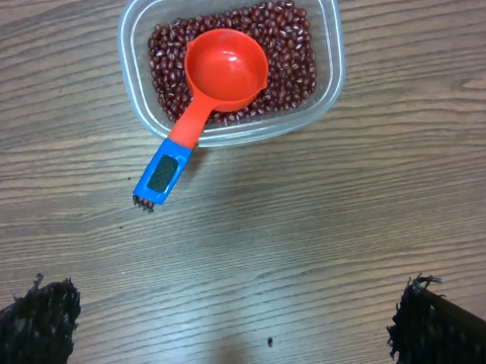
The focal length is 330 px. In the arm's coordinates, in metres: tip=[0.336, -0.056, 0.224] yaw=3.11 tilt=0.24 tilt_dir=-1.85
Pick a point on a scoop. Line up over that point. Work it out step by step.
Scoop: pixel (225, 64)
Spot straight below the gripper: (228, 170)
Error right in the image ≈ -0.003 m
Error up in the image ≈ 0.095 m
Image right, in the arm's axes = (cos(yaw), sin(yaw)) = (cos(3.11), sin(3.11)) = (-1.000, 0.032)
Image up, in the arm's axes = (-sin(yaw), cos(yaw)) = (-0.032, -1.000)
Move = error right × image right + error up × image up = -0.003 × (-1.000, 0.032) + 0.095 × (-0.032, -1.000) = (0.000, -0.095) m
New position = tip + move = (0.336, -0.056) + (0.000, -0.095) = (0.336, -0.151) m
Distance to move = √(0.000² + (-0.095)²) = 0.095 m
Lined up before moving (within 0.02 m)? 0.095 ≥ 0.02, so no
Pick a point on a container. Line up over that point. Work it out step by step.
Container: pixel (290, 119)
Spot straight below the gripper: (228, 170)
Error right in the image ≈ 0.045 m
Error up in the image ≈ 0.050 m
Image right, in the arm's axes = (cos(yaw), sin(yaw)) = (cos(3.11), sin(3.11)) = (-1.000, 0.032)
Image up, in the arm's axes = (-sin(yaw), cos(yaw)) = (-0.032, -1.000)
Move = error right × image right + error up × image up = 0.045 × (-1.000, 0.032) + 0.050 × (-0.032, -1.000) = (-0.047, -0.049) m
New position = tip + move = (0.336, -0.056) + (-0.047, -0.049) = (0.289, -0.105) m
Distance to move = √((-0.047)² + (-0.049)²) = 0.068 m
Lined up before moving (within 0.02 m)? 0.068 ≥ 0.02, so no
